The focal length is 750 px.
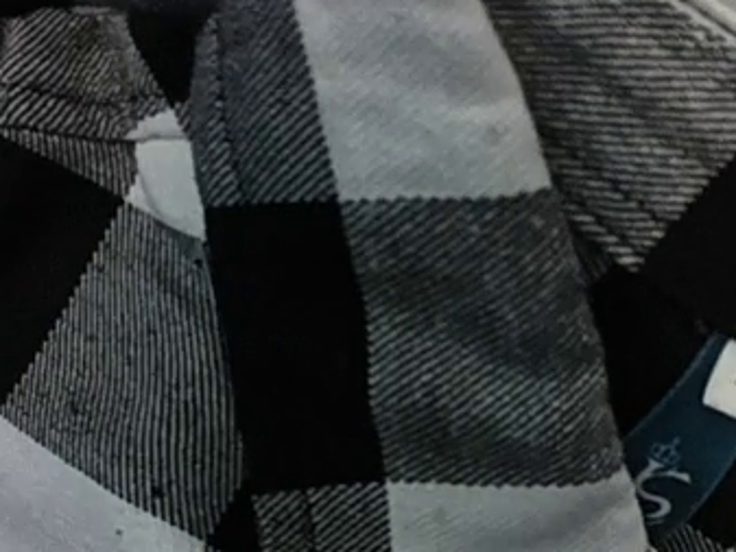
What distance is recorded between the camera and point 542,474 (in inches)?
3.36

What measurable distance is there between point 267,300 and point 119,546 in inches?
1.42

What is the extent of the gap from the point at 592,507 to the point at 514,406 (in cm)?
1.7

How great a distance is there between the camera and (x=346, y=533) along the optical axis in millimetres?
87

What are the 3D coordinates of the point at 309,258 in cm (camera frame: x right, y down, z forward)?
(-0.7, -0.2, 8.7)

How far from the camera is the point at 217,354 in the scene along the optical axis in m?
0.096

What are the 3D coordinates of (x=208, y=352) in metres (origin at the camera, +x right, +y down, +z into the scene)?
(-0.021, 0.010, 0.096)

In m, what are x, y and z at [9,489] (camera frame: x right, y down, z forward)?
(-0.048, 0.027, 0.089)

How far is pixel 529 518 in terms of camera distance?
8.6 centimetres

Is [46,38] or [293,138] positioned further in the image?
[46,38]

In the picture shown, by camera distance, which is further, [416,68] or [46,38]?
[46,38]

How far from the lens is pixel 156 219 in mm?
102

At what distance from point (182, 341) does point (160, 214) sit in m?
0.019

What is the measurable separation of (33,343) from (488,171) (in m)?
0.063

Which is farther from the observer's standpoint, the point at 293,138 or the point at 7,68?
the point at 7,68

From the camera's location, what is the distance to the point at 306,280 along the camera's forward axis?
0.288ft

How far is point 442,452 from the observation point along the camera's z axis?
0.284 feet

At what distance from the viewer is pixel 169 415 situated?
0.092 meters

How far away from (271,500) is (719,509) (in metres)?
0.060

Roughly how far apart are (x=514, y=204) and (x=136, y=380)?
5.2 cm

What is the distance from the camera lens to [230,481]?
91mm
